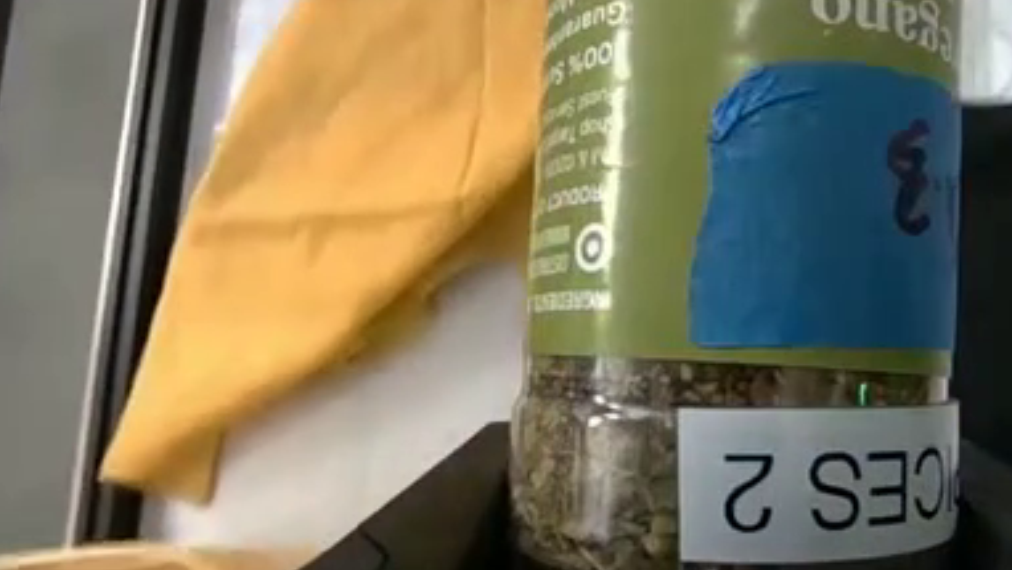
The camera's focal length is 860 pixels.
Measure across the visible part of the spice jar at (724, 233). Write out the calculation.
Real size ≈ 3.9 cm
Edges: (532, 230), (956, 237)
Apparent size = √((956 - 532)² + (237 - 230)²) = 424 px
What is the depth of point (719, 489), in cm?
6.8
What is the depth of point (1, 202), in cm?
161.9
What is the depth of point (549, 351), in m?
0.078
